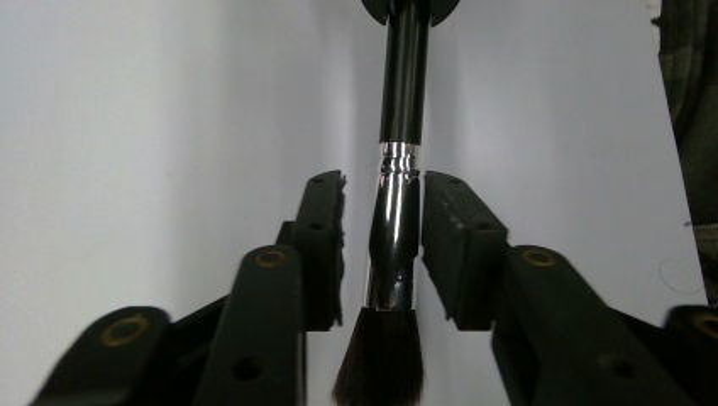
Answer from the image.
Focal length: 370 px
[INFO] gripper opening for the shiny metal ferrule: 1.2 cm
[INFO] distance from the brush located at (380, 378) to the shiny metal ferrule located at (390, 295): 1.9 cm
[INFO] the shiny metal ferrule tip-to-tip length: 4.1 cm
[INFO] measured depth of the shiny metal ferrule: 9.0 cm
